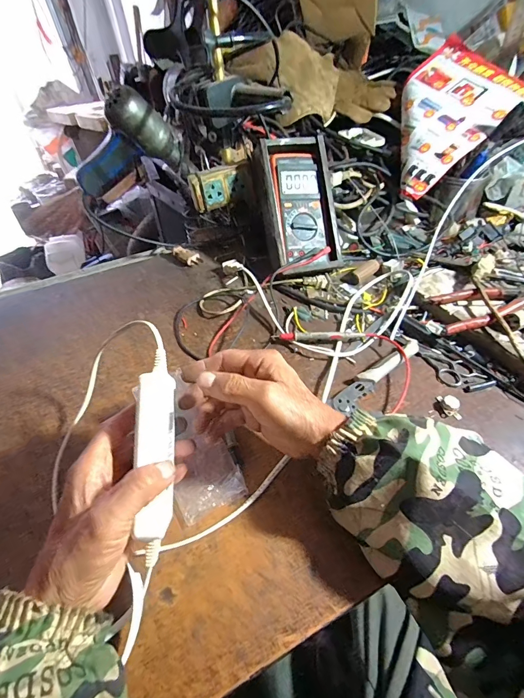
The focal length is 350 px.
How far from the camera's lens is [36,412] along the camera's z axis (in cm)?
41.5

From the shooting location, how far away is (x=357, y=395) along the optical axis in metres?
0.417

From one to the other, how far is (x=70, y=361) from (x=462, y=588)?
47.7cm

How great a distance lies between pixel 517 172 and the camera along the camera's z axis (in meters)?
0.611

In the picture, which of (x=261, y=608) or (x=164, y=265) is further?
(x=164, y=265)

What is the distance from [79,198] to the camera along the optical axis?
71.46 inches

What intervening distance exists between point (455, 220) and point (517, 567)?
62.2cm

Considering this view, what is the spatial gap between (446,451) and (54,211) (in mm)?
2230

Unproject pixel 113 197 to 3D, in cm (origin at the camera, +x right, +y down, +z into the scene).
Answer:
(-75.0, -76.8, 179.3)

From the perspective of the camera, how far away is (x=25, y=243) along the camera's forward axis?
2364 mm

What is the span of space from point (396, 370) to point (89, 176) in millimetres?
1896

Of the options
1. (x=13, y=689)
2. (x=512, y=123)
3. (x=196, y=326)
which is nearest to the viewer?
(x=13, y=689)

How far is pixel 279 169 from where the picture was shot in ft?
1.808

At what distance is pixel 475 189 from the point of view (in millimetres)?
638

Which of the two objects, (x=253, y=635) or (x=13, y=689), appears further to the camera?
(x=253, y=635)

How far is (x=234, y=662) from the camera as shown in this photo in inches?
10.16

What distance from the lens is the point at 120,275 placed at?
0.610 m

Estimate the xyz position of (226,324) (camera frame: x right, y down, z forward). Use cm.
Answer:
(-5.1, -3.5, 51.3)

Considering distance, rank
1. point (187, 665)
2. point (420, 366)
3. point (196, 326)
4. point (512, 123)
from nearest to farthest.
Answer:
point (187, 665) → point (420, 366) → point (196, 326) → point (512, 123)

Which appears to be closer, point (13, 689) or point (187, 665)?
point (13, 689)

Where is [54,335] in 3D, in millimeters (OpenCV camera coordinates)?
(-295, -19, 505)

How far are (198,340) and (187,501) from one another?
0.226 meters

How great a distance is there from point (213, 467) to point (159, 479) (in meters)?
0.118
